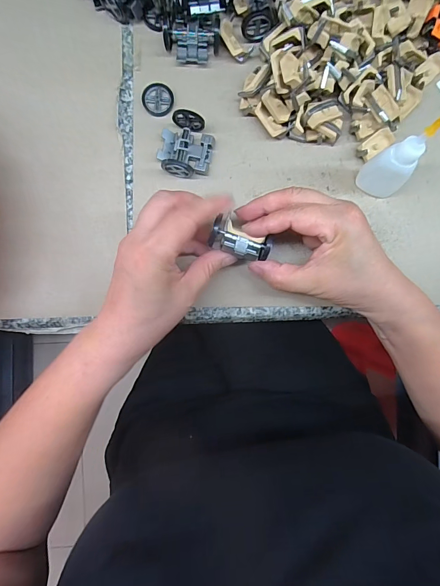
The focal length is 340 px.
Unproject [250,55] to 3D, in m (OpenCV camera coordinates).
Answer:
(0.028, -0.214, 0.305)

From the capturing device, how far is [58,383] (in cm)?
24.1

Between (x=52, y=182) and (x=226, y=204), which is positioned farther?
(x=52, y=182)

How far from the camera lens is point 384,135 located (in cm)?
29.9

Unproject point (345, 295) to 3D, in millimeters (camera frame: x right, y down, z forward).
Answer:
(92, 2, 249)

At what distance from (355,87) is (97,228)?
25.5 cm

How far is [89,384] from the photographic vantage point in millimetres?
238

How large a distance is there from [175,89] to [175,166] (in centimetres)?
7.8

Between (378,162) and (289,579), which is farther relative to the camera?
(378,162)

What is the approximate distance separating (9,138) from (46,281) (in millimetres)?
131

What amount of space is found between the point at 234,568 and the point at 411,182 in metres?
0.318

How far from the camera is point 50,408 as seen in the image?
23.7 cm

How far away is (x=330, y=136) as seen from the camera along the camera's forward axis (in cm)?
29.4

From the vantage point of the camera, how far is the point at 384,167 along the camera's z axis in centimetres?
26.4

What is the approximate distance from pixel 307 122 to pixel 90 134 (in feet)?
0.624

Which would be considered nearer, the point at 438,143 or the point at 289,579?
the point at 289,579

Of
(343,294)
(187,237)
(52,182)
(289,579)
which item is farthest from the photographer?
(52,182)

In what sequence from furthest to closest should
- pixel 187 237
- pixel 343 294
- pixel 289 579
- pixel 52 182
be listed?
pixel 52 182, pixel 343 294, pixel 187 237, pixel 289 579

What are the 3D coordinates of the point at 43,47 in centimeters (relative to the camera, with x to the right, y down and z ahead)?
(-16.2, -22.4, 31.0)

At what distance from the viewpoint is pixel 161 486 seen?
225mm

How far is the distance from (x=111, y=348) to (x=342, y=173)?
24.6 centimetres

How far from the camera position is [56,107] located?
304 millimetres

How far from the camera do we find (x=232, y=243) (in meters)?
0.266
